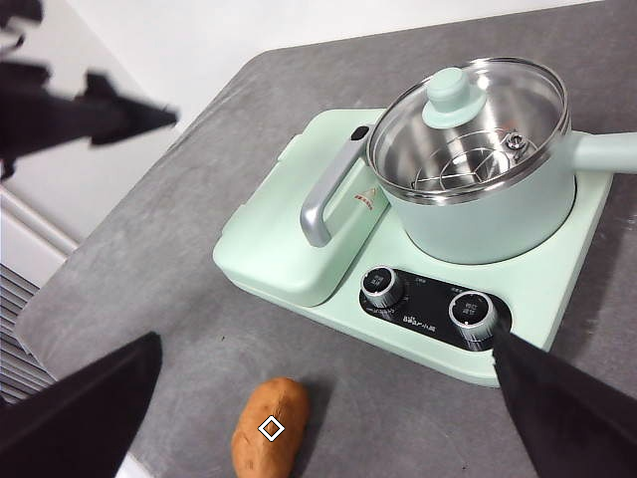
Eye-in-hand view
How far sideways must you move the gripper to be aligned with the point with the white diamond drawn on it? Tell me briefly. Looks like 4.7 cm left.
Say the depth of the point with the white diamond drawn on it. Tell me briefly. Roughly 38.3 cm.
